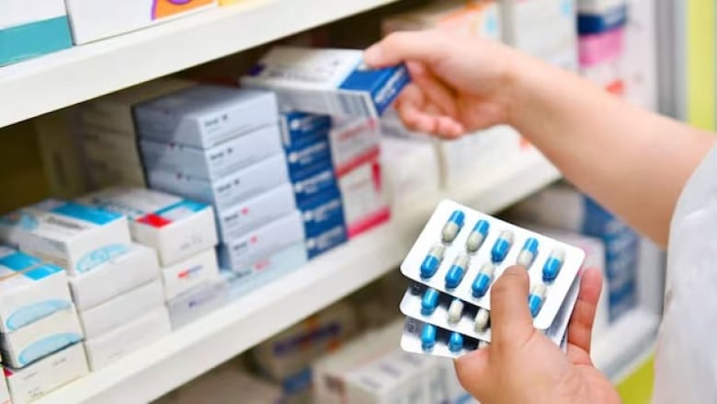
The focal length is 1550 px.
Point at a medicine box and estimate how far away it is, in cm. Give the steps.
Location: (327, 81)
Endpoints: (244, 75), (401, 88)
Size in pixels = sqrt((401 - 244)**2 + (88 - 75)**2) = 158 px
Physical size ~ 11.1 cm
Distance from the camera = focal length * physical size / size in pixels = 1550 * 11.1 / 158 = 108.9 cm
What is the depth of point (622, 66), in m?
1.405
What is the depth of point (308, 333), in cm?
133.7
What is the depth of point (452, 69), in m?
1.164
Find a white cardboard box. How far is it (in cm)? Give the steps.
Location: (206, 114)
Endpoints: (136, 121), (276, 109)
Size in pixels = sqrt((276 - 136)**2 + (121 - 109)**2) = 141 px
Physical size ~ 9.7 cm
Distance from the camera = focal length * physical size / size in pixels = 1550 * 9.7 / 141 = 106.6 cm
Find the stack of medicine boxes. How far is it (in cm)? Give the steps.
Location: (228, 170)
Endpoints: (175, 93), (290, 268)
Size in pixels = sqrt((290 - 175)**2 + (268 - 93)**2) = 209 px
Physical size ~ 14.7 cm
Distance from the camera = focal length * physical size / size in pixels = 1550 * 14.7 / 209 = 109.0 cm
